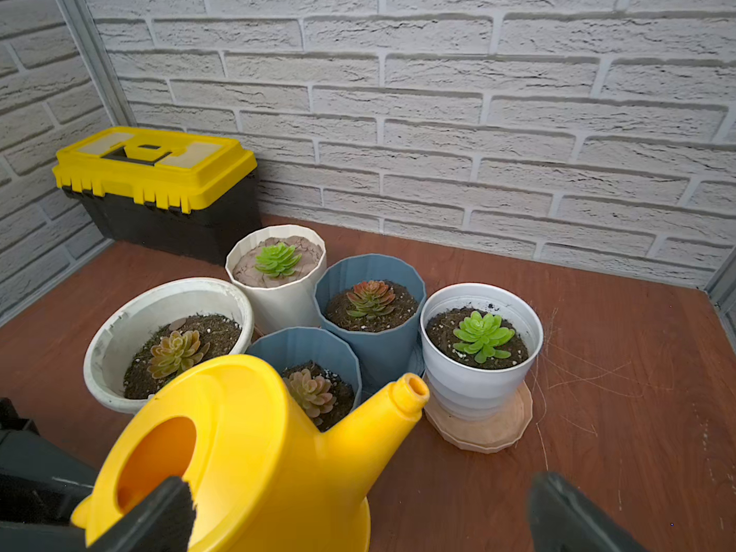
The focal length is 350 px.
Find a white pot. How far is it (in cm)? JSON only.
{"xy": [472, 390], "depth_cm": 37.2}
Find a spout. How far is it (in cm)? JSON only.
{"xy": [361, 442], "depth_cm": 17.7}
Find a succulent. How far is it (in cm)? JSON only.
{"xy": [480, 333], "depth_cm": 39.9}
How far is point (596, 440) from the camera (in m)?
0.425
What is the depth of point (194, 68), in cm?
68.2
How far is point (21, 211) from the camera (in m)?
0.685
